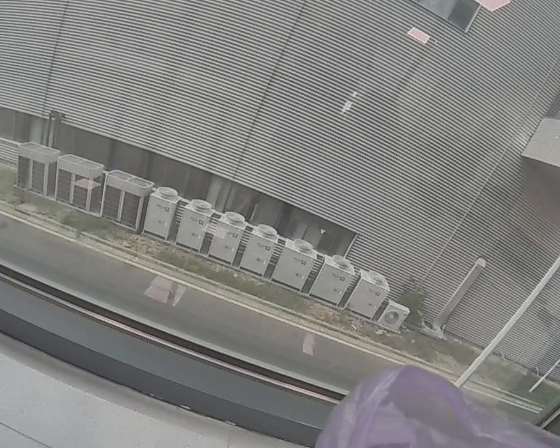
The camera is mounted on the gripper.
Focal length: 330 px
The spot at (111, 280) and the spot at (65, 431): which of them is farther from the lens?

spot at (111, 280)

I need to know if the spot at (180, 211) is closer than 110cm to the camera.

yes

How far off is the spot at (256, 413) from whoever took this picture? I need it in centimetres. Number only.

44.1

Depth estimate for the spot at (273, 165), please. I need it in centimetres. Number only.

40.7

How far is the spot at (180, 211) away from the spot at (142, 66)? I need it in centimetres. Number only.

18.8

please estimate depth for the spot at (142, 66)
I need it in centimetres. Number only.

39.5

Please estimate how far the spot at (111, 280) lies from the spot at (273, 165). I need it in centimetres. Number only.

29.7

